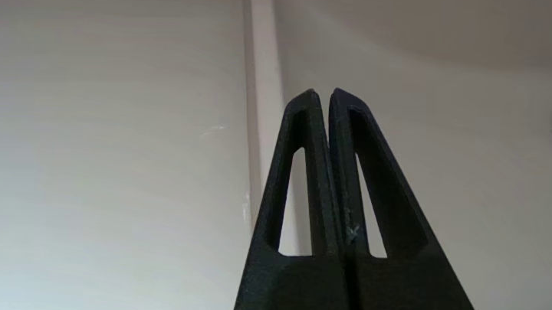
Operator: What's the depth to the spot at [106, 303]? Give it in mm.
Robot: 277 mm
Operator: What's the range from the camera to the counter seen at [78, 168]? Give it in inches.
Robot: 13.0 in
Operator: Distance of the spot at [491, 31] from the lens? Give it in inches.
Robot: 18.1 in
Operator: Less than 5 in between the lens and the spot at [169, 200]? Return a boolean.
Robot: false
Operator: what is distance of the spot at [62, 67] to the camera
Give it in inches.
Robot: 15.2 in
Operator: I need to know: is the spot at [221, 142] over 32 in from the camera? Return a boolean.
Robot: false
